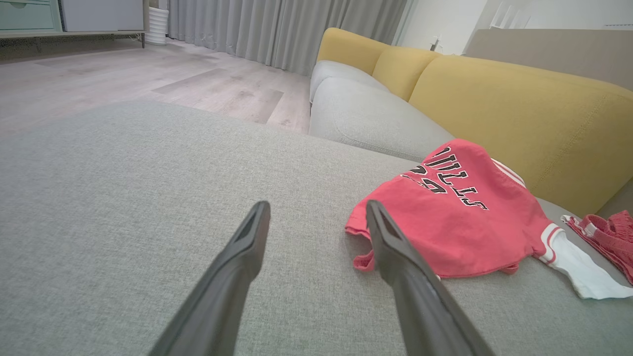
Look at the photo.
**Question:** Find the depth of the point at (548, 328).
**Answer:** 21.6 centimeters.

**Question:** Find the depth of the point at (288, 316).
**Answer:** 16.9 centimeters.

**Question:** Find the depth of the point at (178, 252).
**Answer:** 18.3 centimeters.

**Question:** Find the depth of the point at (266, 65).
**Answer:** 337.5 centimeters.

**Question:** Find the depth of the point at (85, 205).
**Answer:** 19.4 centimeters.

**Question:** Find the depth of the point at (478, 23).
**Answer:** 155.3 centimeters.

